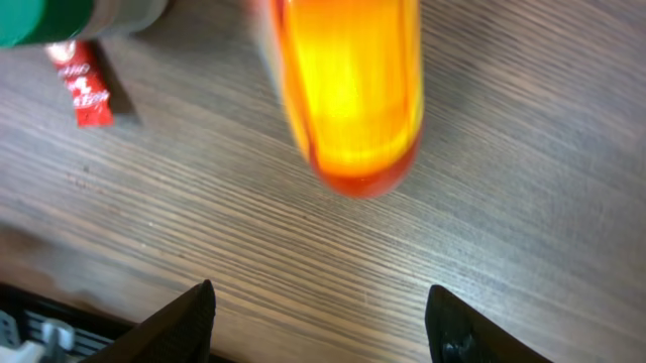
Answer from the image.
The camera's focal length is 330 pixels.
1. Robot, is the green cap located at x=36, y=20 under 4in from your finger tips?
nope
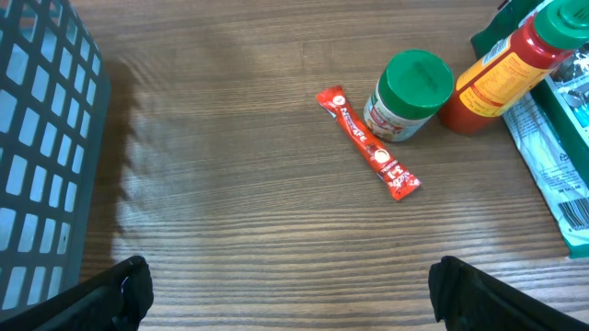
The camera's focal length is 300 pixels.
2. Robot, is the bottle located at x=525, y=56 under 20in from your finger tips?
yep
